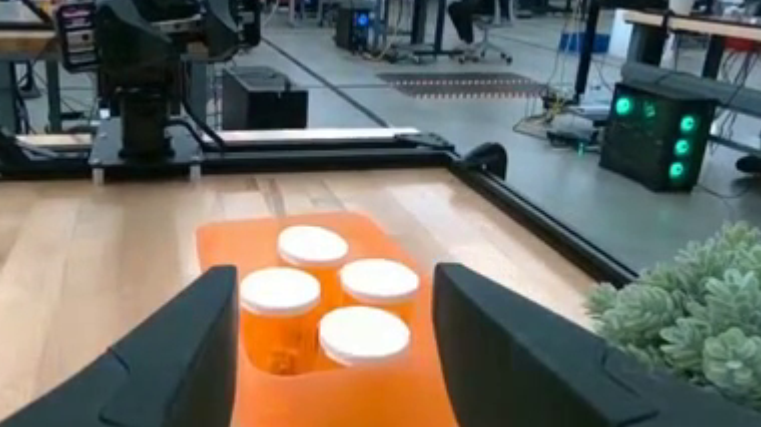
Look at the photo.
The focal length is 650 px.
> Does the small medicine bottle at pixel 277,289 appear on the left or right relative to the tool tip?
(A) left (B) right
A
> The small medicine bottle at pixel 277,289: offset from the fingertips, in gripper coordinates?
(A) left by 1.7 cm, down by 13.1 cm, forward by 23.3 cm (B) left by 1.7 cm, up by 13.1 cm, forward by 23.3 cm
A
